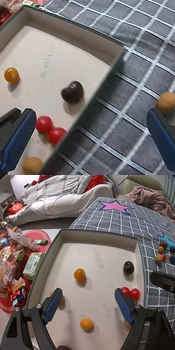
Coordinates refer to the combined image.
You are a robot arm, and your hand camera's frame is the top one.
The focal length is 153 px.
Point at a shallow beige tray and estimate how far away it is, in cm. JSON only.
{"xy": [70, 24], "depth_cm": 21.8}
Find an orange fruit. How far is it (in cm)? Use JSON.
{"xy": [11, 74], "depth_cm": 20.3}
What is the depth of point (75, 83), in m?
0.179
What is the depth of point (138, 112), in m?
0.174
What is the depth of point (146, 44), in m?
0.214
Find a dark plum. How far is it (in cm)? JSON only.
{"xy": [72, 92], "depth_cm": 17.4}
